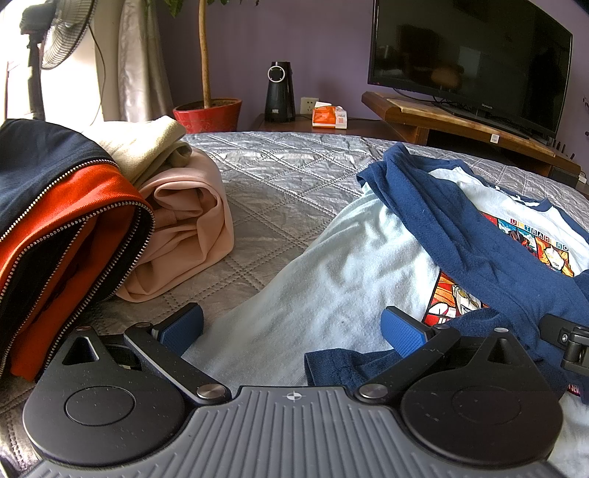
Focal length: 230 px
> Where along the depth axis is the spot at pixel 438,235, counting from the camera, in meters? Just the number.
0.157
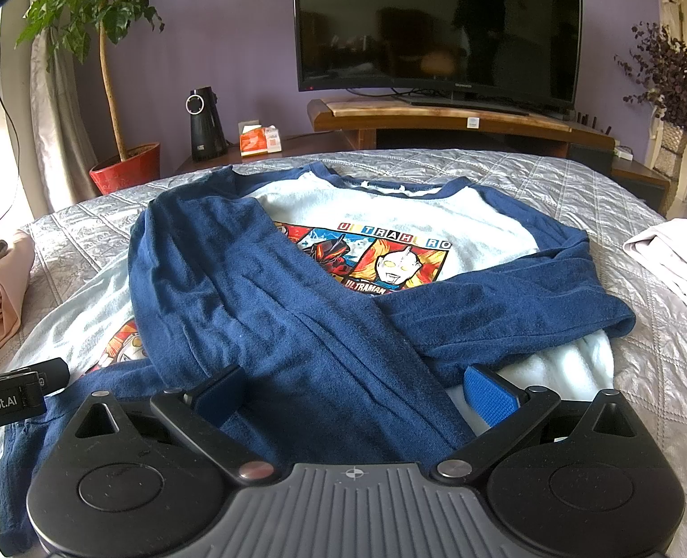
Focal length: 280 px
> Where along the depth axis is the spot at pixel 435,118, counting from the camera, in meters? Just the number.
0.898
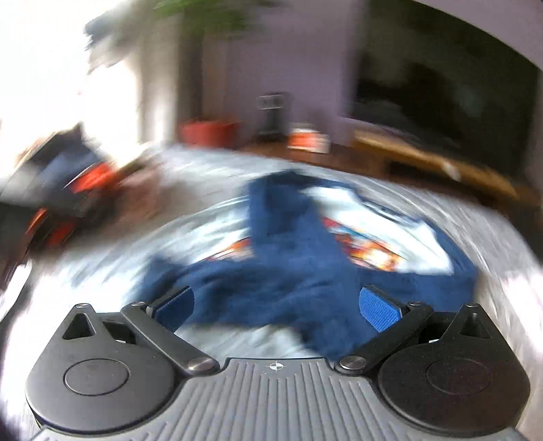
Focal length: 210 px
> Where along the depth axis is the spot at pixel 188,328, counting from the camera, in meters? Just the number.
0.164
